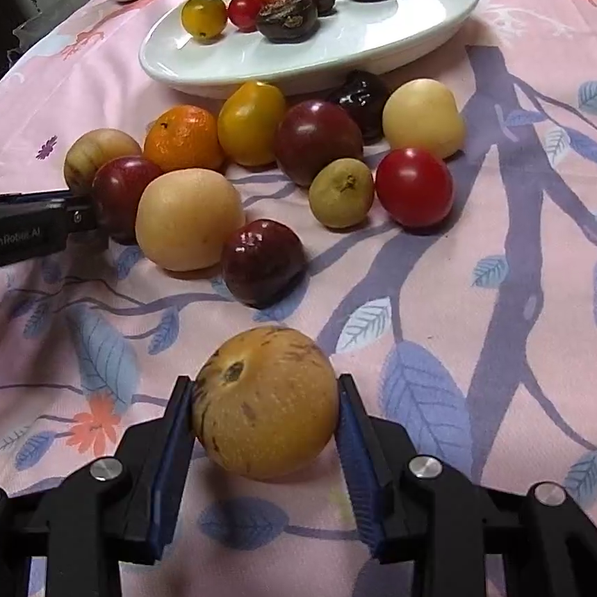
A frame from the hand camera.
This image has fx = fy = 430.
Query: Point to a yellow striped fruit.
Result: (267, 403)
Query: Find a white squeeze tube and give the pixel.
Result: not in view
